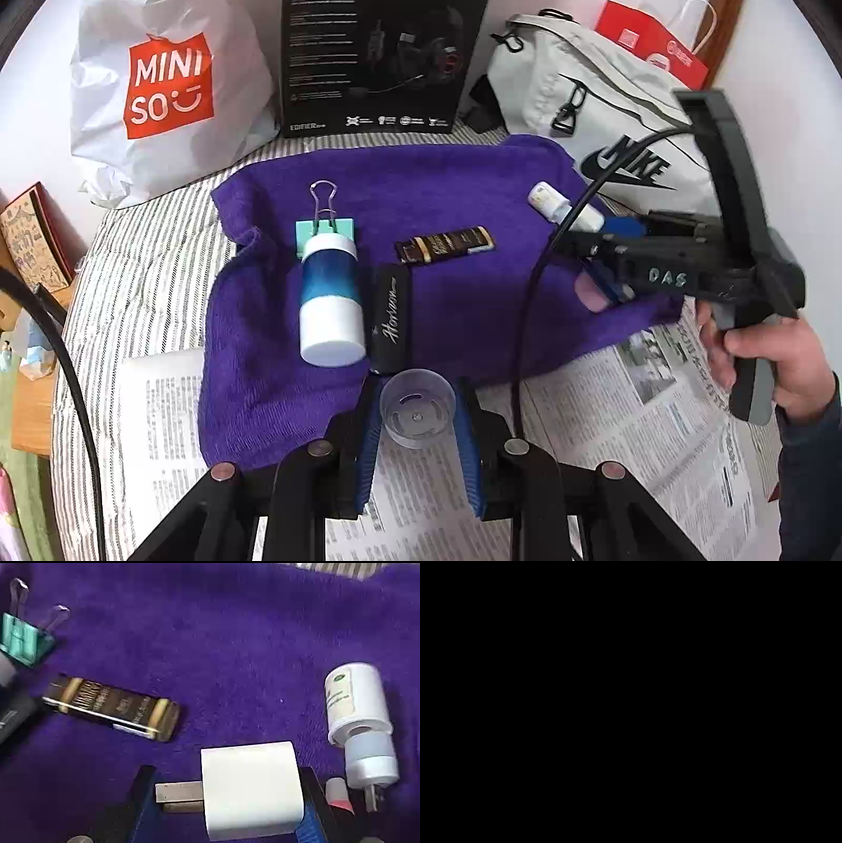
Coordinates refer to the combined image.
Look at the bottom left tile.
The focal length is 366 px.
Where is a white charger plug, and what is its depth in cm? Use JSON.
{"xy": [252, 790], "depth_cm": 10.0}
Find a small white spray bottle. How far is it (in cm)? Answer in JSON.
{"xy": [358, 721], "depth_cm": 15.1}
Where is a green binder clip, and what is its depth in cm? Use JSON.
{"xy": [22, 638], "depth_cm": 21.4}
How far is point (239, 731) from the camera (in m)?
0.180
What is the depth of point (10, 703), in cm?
19.0
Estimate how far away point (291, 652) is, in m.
0.204
